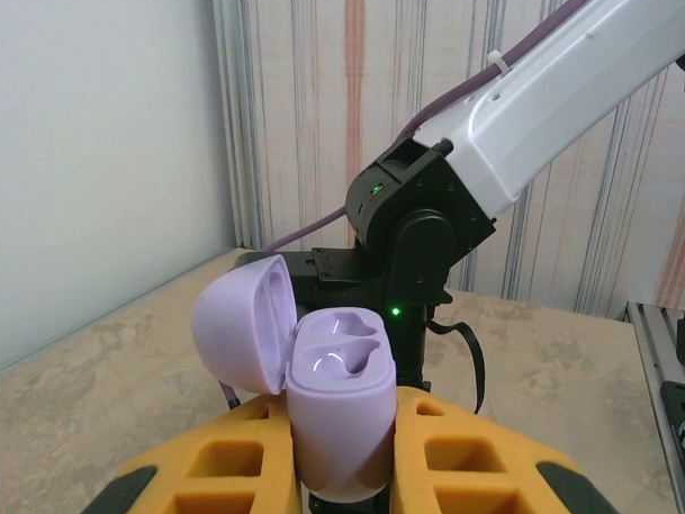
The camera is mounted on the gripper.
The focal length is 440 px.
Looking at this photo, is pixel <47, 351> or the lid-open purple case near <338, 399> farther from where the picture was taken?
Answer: pixel <47, 351>
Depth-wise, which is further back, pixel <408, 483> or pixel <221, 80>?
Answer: pixel <221, 80>
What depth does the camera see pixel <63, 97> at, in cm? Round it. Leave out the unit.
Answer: 63
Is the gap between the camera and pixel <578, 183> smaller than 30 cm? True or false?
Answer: False
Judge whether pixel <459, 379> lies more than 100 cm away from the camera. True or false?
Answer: False
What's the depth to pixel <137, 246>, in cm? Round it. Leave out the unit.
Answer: 80
